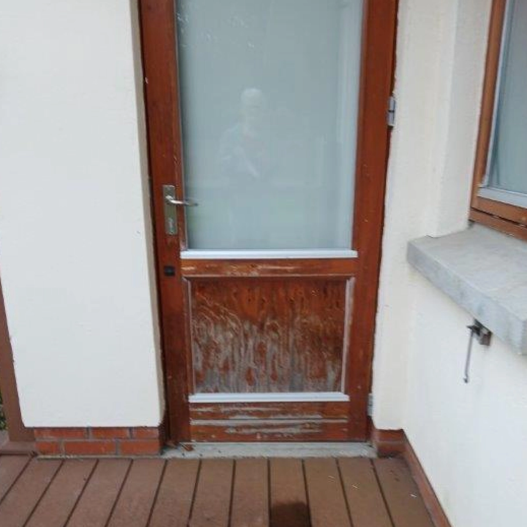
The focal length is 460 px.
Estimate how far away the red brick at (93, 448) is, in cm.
211.1
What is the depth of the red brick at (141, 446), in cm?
210.7
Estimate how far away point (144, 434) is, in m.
2.094
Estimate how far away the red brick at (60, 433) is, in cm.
209.6
